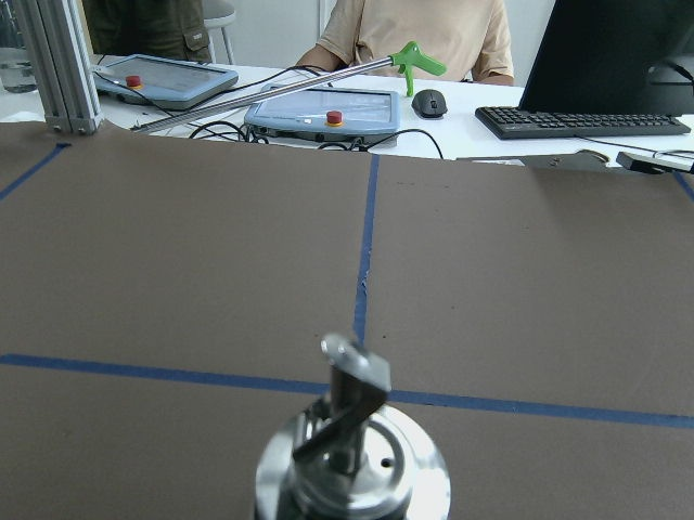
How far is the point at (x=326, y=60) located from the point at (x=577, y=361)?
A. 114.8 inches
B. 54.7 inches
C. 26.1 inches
B.
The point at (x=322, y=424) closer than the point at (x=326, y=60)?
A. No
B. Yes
B.
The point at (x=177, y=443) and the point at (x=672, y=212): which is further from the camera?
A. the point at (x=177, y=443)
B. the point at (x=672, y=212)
B.
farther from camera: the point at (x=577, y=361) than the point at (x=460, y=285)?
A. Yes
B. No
B.
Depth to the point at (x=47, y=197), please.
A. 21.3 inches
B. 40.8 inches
A.
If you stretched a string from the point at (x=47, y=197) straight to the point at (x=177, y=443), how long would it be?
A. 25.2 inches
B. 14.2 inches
B.
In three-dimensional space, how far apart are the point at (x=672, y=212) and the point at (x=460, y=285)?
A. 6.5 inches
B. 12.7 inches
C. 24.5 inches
B.
